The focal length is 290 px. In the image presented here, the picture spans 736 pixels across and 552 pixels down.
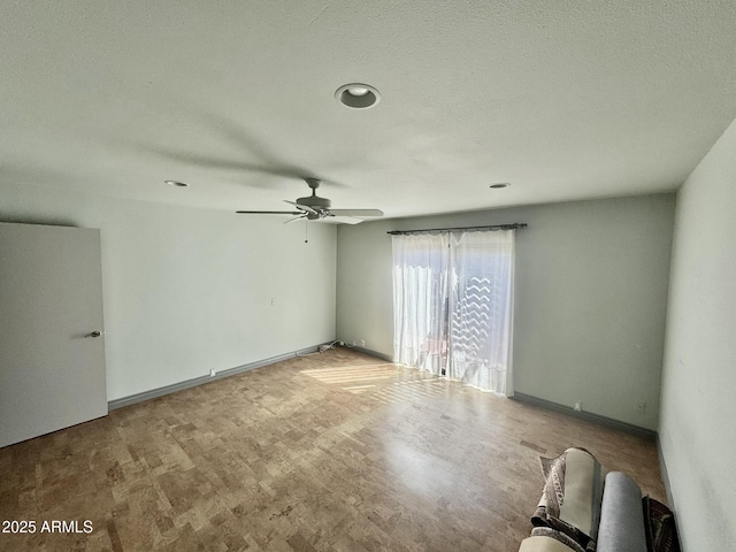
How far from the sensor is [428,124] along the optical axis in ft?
4.67

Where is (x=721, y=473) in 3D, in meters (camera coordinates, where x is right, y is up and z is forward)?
(1.45, -0.81, 1.19)

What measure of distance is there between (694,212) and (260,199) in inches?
143

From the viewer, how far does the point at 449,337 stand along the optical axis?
4.10 metres

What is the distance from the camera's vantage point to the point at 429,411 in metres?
3.29

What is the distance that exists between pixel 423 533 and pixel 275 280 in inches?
148

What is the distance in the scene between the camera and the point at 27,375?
2658 millimetres

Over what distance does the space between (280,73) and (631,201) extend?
340 centimetres

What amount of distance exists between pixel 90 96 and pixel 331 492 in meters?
2.66

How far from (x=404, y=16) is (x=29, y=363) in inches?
159

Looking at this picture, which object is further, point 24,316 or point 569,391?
point 569,391

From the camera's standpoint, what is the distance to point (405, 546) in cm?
172

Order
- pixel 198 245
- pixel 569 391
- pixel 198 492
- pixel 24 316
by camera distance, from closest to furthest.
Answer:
pixel 198 492 → pixel 24 316 → pixel 569 391 → pixel 198 245

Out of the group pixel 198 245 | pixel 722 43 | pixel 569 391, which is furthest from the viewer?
pixel 198 245

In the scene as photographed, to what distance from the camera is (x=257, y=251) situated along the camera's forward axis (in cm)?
443

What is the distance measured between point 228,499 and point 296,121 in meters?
2.50

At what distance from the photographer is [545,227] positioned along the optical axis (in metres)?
3.33

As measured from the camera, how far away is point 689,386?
1770 mm

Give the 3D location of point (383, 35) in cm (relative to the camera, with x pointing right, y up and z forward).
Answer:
(5, 72, 86)

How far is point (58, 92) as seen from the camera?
117cm

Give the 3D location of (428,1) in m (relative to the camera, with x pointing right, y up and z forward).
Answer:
(0.16, 0.71, 0.75)

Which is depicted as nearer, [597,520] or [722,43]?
[722,43]

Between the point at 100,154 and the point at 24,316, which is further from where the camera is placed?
the point at 24,316
